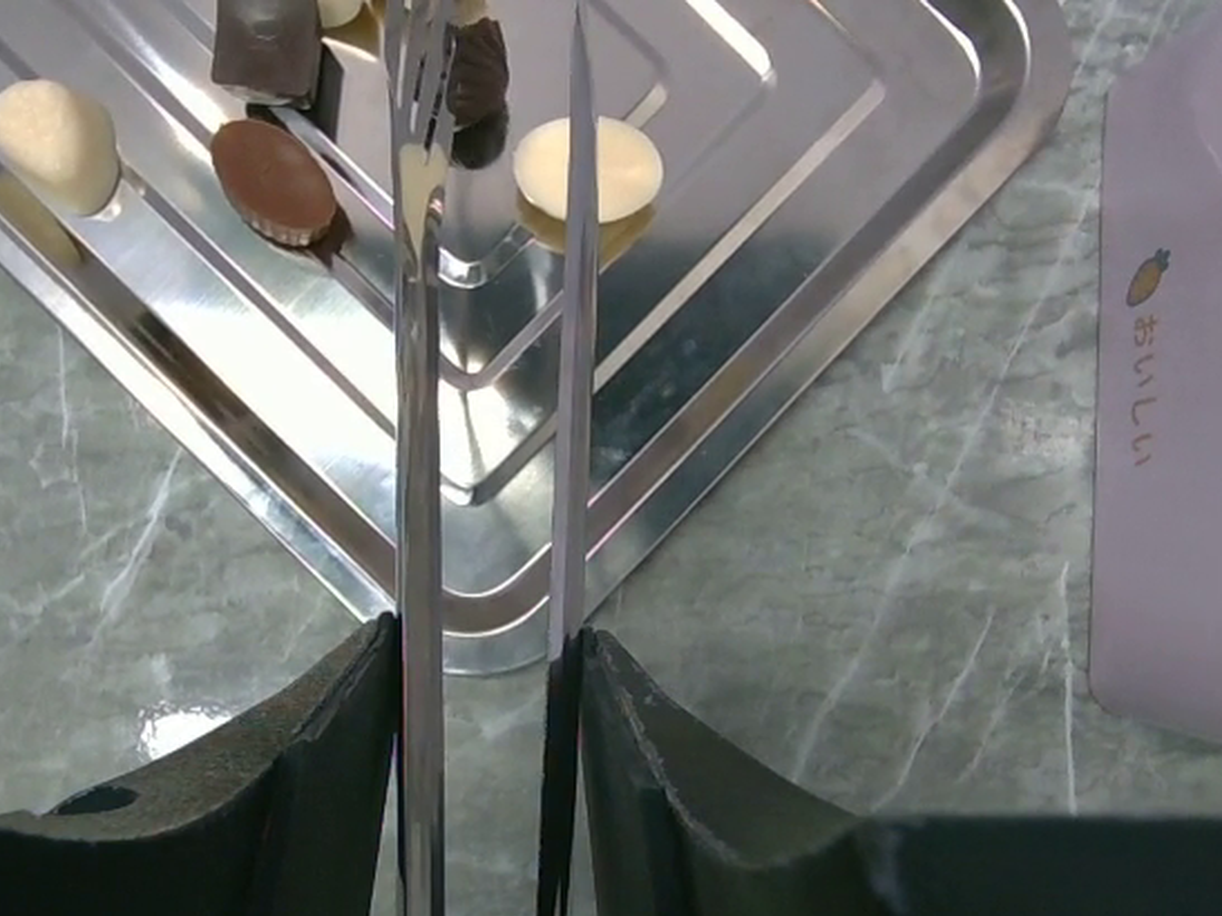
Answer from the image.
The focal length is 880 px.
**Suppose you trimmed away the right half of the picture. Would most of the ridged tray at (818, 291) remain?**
no

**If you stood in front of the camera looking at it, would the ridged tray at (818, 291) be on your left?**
yes

